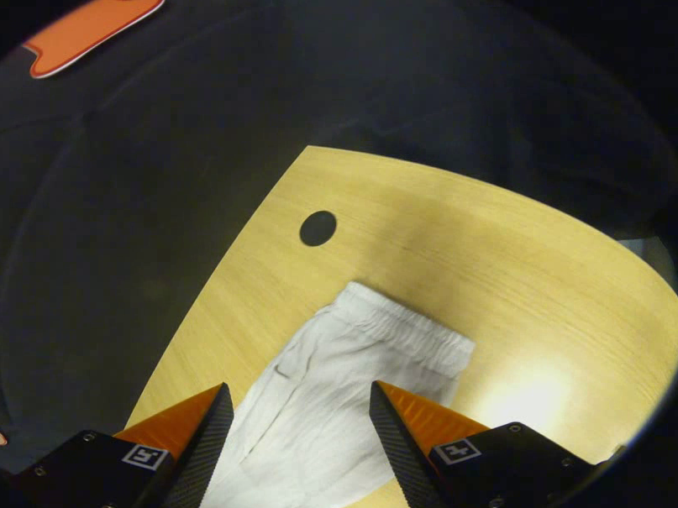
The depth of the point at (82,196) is 19.5 centimetres.
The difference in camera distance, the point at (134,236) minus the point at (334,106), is -15.7 centimetres.
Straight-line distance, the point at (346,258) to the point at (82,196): 32.7 centimetres.
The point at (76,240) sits 20.5 centimetres from the camera.
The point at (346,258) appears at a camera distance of 31.1 centimetres.
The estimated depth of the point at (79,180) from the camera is 18.4 centimetres.
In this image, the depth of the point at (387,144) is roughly 53.1 centimetres.
